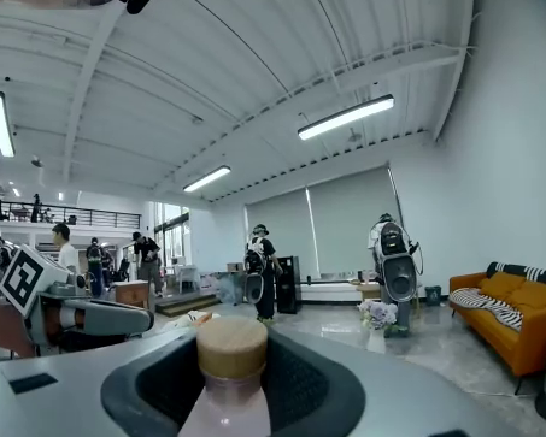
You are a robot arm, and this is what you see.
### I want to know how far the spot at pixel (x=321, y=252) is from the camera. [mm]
Roughly 4125 mm.

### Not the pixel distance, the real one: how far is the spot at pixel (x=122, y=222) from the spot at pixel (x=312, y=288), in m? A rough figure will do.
roughly 7.99 m

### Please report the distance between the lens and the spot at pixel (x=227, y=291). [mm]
It's roughly 4298 mm from the lens.

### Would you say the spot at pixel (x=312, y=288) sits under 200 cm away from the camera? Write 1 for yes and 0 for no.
0

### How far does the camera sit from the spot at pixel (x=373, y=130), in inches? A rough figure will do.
I'd estimate 120 in.

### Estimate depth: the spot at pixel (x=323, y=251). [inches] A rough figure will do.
It's 161 in away.

